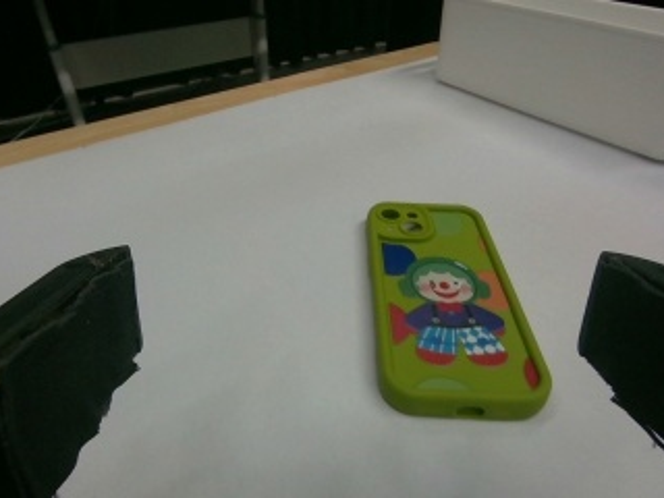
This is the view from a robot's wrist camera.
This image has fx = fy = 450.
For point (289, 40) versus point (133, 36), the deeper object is point (289, 40).
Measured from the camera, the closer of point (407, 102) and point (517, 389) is point (517, 389).
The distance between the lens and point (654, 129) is 37 centimeters.
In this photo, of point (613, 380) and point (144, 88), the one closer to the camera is point (613, 380).
